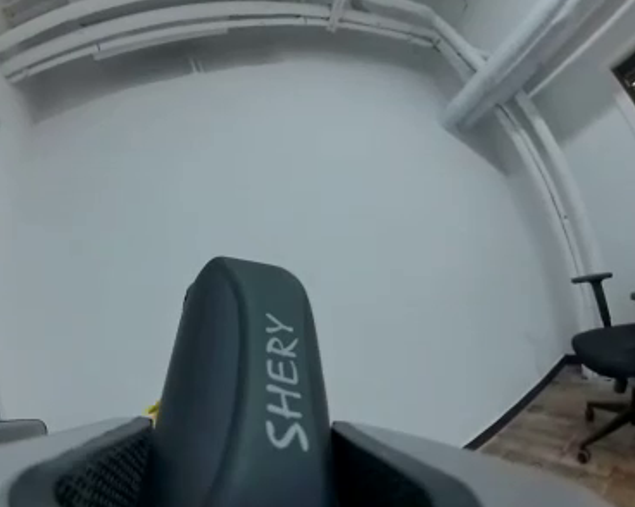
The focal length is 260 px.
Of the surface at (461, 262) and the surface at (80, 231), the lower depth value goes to the surface at (80, 231).
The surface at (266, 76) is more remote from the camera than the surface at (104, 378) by 77.0 cm.
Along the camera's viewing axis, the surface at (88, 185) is 93.1 cm out.
